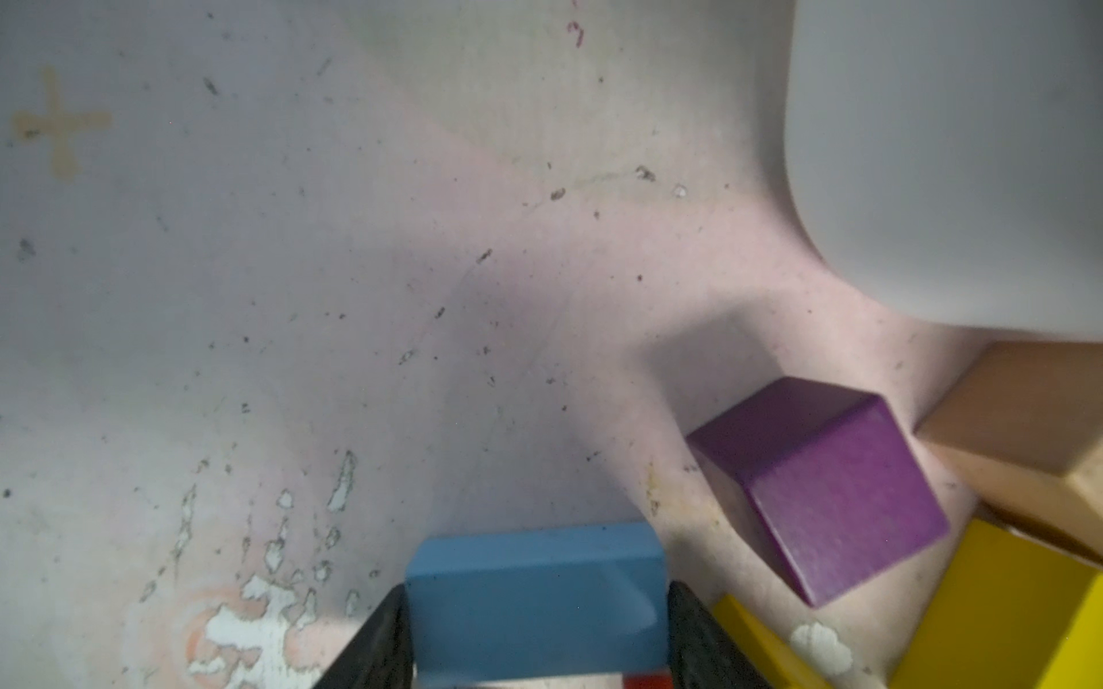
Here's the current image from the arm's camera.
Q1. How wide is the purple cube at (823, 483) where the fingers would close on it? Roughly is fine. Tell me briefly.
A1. The width of the purple cube at (823, 483) is 1 inch.

